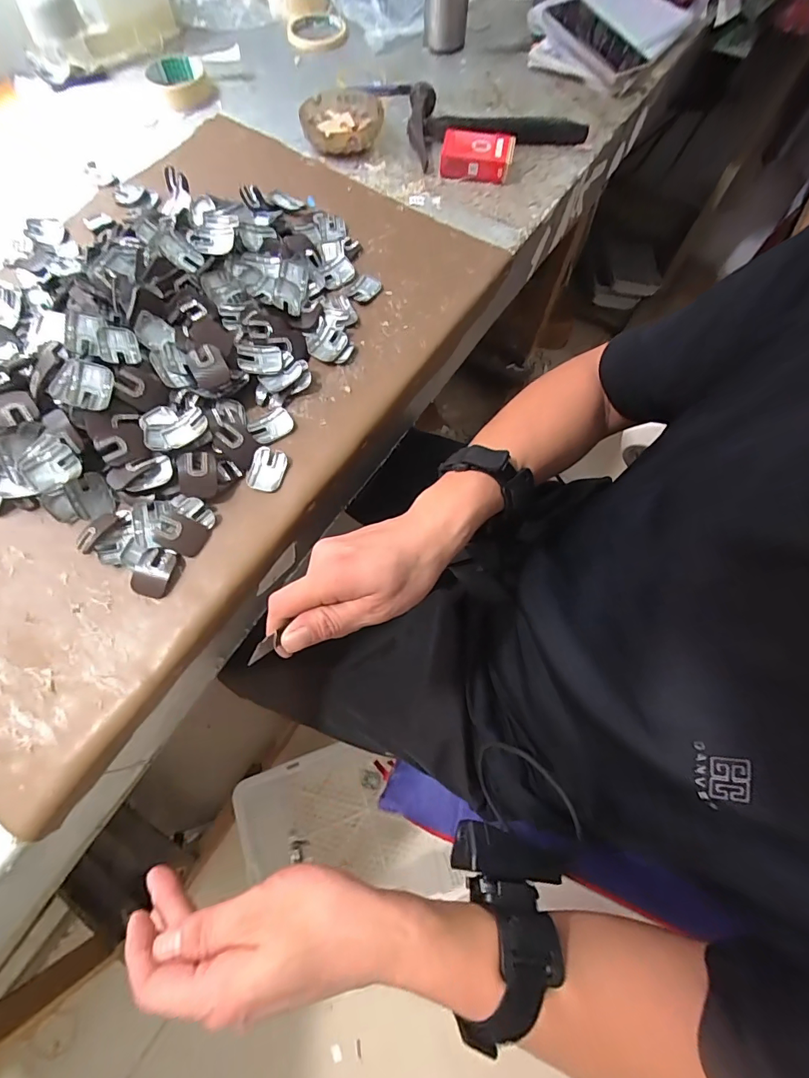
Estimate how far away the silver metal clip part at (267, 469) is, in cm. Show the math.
Endpoints: (275, 449), (259, 491)
Physical size ≈ 4.1 cm
Size in the image = √((275 − 259)² + (491 − 449)²) = 45 px
Focal length ≈ 440 px
Distance = focal length × physical size / size in the image = 440 × 4.1 / 45 = 40.1 cm
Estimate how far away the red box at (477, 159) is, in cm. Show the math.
Endpoints: (440, 153), (512, 160)
Physical size ≈ 9.0 cm
Size in the image = √((512 − 440)² + (160 − 153)²) = 72 px
Distance = focal length × physical size / size in the image = 440 × 9.0 / 72 = 55.0 cm
